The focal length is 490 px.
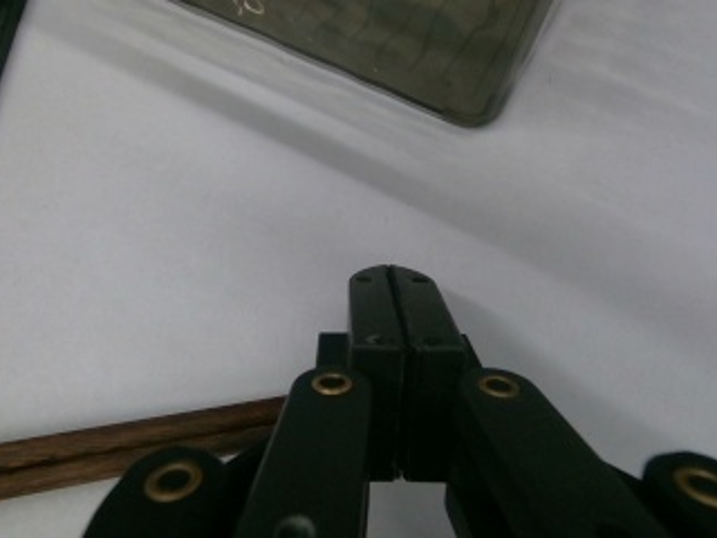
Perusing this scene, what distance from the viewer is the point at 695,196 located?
13.8 cm

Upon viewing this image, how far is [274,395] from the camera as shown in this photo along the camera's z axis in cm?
10.7

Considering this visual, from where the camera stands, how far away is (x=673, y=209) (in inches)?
5.37

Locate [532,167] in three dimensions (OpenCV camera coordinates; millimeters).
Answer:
(49, -29, 139)

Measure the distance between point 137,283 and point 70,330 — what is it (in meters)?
0.02

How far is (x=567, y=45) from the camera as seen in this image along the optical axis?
0.511 feet

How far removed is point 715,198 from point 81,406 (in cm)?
17.1

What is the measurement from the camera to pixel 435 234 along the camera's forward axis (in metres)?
0.13

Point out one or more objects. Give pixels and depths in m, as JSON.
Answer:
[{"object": "brown chopsticks", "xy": [66, 458], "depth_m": 0.091}]

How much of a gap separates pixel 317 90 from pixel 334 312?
0.228 ft

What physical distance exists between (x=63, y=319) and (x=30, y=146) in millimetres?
55

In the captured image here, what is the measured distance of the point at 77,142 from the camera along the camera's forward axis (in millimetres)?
132

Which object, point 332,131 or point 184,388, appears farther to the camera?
point 332,131

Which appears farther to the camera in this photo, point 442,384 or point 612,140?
point 612,140

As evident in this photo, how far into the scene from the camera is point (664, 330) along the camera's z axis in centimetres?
12.4

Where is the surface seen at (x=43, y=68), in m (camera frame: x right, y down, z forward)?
(-0.096, -0.061, 0.143)

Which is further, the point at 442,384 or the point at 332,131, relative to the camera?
the point at 332,131

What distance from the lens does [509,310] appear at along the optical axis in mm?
124
